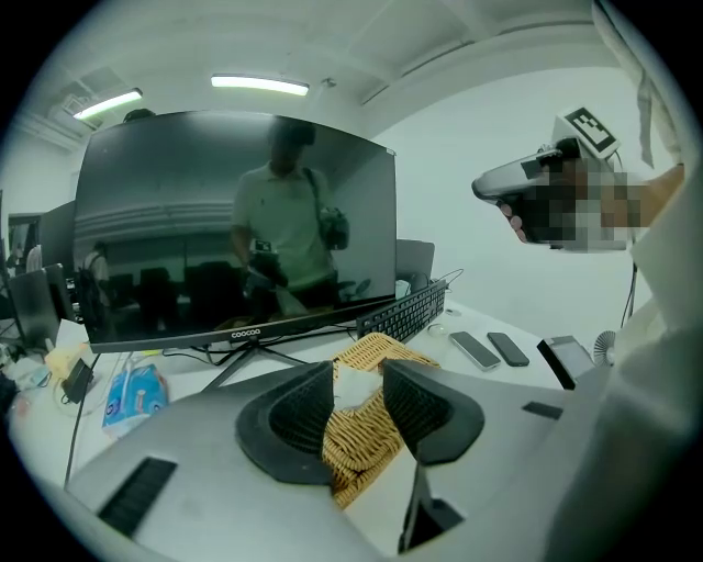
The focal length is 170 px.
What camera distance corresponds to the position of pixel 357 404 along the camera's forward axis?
0.147 meters

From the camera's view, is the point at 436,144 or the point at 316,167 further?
the point at 436,144

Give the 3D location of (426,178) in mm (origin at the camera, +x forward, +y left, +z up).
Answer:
(1425, -736, 1019)

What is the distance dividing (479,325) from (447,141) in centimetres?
168.9

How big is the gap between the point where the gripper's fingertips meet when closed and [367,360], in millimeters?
120

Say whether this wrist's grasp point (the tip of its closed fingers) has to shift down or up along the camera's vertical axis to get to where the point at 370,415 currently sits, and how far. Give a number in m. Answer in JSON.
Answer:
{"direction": "down", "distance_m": 0.082}

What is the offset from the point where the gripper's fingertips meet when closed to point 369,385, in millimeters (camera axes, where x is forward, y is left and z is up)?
(58, -11, -67)

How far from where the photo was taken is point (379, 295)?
0.356 m

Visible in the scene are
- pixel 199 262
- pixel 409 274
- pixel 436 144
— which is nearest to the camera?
pixel 199 262

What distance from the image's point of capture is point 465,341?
0.375 meters

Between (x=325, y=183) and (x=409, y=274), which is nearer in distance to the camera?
(x=325, y=183)

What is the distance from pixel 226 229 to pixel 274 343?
280mm

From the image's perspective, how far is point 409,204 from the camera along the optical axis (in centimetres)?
164.5

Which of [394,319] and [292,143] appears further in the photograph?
[394,319]

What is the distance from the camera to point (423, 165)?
1431mm

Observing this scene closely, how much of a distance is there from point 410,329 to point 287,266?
0.322 metres

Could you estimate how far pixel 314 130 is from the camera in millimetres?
225

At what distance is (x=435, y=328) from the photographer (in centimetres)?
44.3

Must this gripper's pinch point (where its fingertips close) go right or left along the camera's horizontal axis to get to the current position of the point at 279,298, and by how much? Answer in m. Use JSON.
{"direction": "left", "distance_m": 0.125}

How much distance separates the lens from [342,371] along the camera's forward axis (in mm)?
189

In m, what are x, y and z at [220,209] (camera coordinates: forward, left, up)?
(0.183, 0.184, 0.098)

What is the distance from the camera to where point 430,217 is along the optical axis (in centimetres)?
146.4

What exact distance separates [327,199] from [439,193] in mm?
1530

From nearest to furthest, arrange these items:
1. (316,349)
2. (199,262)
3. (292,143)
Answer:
1. (199,262)
2. (292,143)
3. (316,349)

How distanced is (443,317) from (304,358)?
46.7 centimetres

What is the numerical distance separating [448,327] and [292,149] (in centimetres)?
59.3

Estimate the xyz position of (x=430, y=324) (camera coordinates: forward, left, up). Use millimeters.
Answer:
(486, -242, -141)
